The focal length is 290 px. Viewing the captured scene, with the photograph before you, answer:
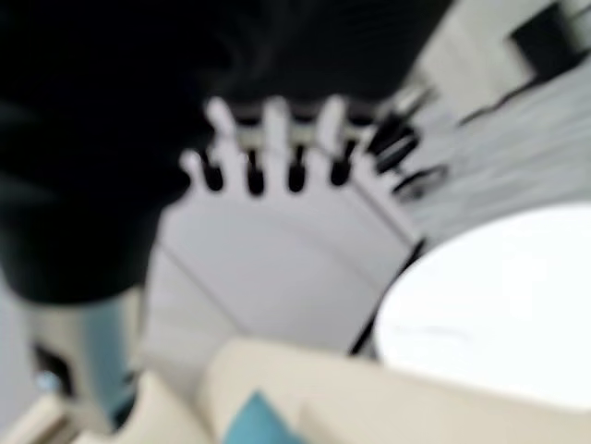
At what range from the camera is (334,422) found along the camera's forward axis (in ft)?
0.543

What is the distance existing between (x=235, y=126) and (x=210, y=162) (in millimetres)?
25

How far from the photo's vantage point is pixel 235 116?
11.2 cm

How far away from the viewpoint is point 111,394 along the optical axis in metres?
0.085

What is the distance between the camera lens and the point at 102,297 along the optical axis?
2.54 inches

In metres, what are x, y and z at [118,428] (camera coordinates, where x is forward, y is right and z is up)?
(0.093, -0.052, -0.062)

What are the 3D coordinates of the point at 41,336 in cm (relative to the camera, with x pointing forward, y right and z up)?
(6.5, -5.4, -2.2)

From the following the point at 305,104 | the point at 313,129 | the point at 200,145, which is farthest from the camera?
the point at 313,129

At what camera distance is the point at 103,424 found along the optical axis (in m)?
0.089

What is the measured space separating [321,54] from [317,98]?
14 millimetres

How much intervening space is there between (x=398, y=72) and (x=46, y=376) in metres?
0.121

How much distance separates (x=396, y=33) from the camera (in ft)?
0.225

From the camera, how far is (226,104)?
0.106 m

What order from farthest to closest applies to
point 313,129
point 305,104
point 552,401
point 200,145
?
point 552,401 > point 313,129 > point 305,104 > point 200,145

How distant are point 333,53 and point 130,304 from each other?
0.269 ft

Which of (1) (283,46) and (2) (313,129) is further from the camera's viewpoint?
(2) (313,129)

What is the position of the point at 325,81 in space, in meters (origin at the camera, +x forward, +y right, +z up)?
(0.079, 0.012, 0.042)

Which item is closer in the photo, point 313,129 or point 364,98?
point 364,98

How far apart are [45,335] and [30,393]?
0.375m

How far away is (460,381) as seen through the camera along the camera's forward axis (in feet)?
1.022

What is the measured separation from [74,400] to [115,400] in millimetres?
11

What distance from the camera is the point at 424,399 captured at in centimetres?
14.9
